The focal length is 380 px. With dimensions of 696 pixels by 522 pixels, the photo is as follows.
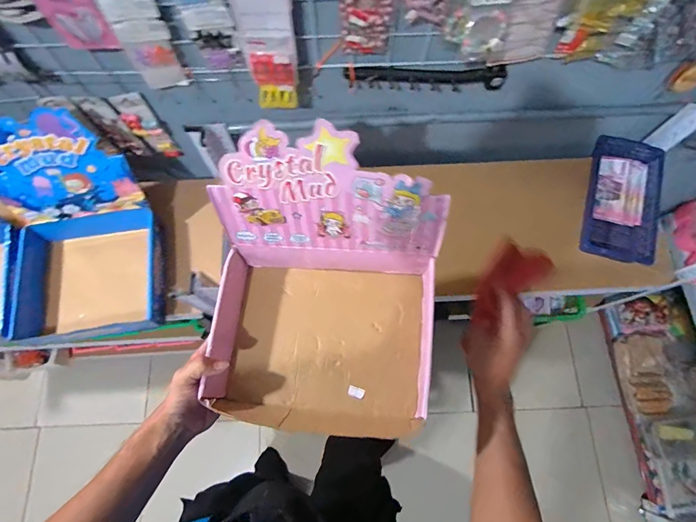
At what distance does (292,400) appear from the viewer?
0.498 metres

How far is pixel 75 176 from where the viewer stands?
2.161 ft

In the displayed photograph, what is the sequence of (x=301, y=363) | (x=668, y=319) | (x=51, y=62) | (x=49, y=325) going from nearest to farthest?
(x=301, y=363)
(x=51, y=62)
(x=49, y=325)
(x=668, y=319)

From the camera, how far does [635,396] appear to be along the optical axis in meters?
1.208

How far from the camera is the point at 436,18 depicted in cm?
52.3

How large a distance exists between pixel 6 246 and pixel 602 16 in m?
1.016

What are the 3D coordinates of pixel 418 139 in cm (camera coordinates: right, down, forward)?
(14.1, -23.9, 76.7)

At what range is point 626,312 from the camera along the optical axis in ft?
4.205

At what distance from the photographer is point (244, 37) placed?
51.6cm

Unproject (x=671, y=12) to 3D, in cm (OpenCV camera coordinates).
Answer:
(42.5, -32.5, 52.0)

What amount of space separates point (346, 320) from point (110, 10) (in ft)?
1.592

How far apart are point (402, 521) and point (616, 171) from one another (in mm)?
1181

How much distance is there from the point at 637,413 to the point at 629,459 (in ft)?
0.581

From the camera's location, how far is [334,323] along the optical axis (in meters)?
0.534

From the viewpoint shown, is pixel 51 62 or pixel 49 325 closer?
pixel 51 62

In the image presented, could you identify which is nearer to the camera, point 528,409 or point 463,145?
point 463,145

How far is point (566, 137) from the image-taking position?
0.793 meters

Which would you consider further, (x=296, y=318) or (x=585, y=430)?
(x=585, y=430)

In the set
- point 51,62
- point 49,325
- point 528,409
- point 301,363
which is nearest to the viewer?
point 301,363

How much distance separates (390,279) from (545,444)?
1.212 meters

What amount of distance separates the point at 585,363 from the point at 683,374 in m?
0.267

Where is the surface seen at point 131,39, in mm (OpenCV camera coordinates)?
(-283, -289, 511)

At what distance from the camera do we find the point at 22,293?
68.7cm
